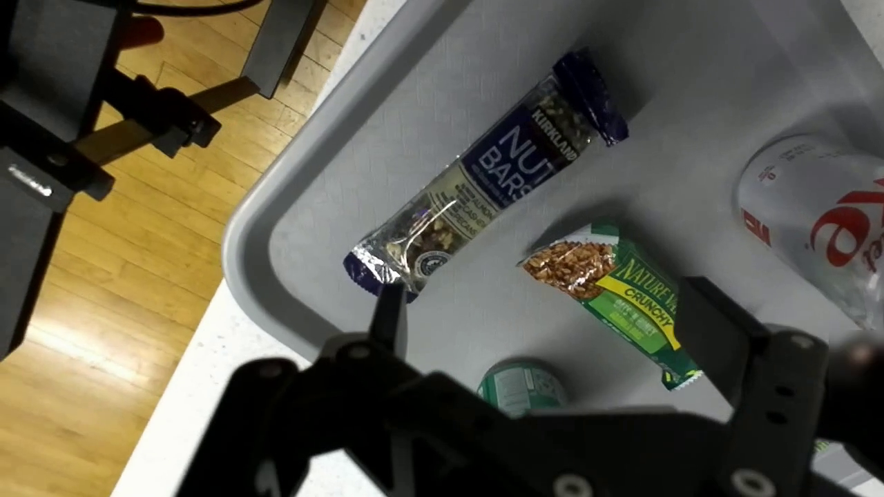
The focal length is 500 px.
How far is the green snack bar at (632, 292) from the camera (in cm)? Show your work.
True size ≈ 4.1 cm
Edge pixels: (606, 324), (655, 264)
Size in pixels = √((655 - 606)² + (324 - 264)²) = 77 px
Distance = focal length · true size / size in pixels = 500 · 4.1 / 77 = 26.6 cm
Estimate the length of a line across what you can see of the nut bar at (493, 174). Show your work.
True size ≈ 16.1 cm
Edge pixels: (354, 280), (606, 88)
Size in pixels = √((606 - 354)² + (280 - 88)²) = 317 px
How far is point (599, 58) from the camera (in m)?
0.232
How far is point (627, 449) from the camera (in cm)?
8.6
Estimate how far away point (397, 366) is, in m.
0.107
